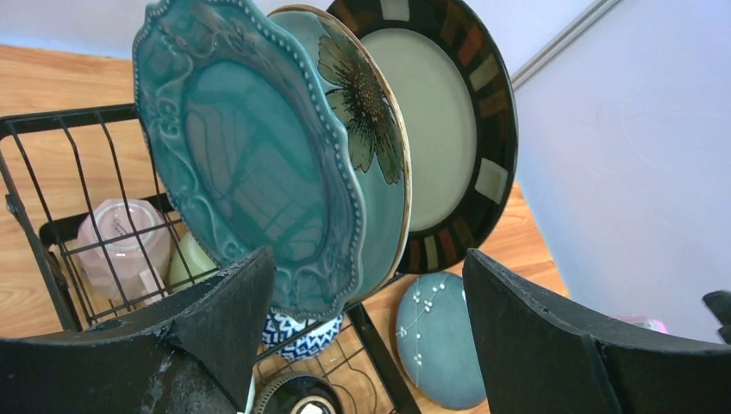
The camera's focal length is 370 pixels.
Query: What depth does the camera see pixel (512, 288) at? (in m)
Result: Somewhere near 0.100 metres.
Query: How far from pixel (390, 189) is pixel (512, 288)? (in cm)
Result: 11.8 centimetres or so.
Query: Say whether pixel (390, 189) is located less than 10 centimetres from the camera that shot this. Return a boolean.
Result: false
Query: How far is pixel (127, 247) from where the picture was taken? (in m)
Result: Roughly 0.323 metres from the viewpoint.
